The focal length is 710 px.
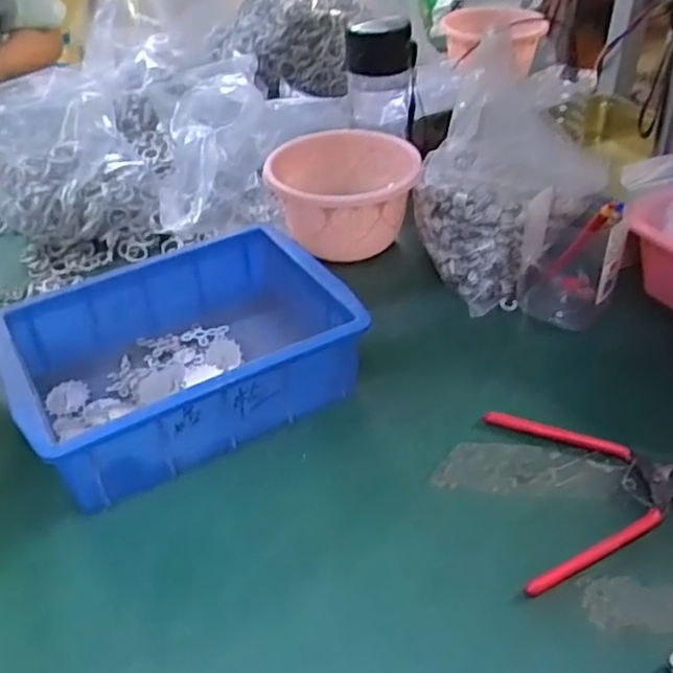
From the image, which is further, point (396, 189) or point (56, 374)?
point (396, 189)

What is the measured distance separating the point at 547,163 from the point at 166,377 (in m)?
0.363

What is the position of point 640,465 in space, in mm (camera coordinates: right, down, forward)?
(205, 87, 476)

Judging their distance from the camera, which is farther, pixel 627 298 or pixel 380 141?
pixel 380 141

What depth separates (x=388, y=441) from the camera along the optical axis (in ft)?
1.653

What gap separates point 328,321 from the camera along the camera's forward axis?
1.823 feet

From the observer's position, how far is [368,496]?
466mm

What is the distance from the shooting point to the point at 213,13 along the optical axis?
91.6 centimetres

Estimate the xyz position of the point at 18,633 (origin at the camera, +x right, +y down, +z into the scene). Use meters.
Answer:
(-0.184, 0.172, 0.409)

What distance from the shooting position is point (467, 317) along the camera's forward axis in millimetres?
604

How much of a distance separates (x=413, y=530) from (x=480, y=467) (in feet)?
0.235

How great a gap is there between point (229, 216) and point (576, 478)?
17.49 inches

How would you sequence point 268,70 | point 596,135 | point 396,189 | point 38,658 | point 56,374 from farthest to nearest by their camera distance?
point 268,70 > point 596,135 > point 396,189 > point 56,374 > point 38,658

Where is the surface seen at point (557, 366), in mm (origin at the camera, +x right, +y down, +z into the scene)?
(200, 27, 638)

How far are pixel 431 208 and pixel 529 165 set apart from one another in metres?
0.091

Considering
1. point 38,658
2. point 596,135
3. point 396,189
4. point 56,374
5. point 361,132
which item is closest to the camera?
point 38,658

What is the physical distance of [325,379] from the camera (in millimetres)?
519

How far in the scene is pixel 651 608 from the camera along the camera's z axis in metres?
0.402

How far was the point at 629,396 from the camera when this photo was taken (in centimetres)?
59.8

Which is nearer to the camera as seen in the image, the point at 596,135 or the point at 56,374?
the point at 56,374

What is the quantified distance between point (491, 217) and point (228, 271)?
0.760 feet

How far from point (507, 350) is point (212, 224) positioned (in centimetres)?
32.6

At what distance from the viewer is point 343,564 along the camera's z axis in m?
0.434
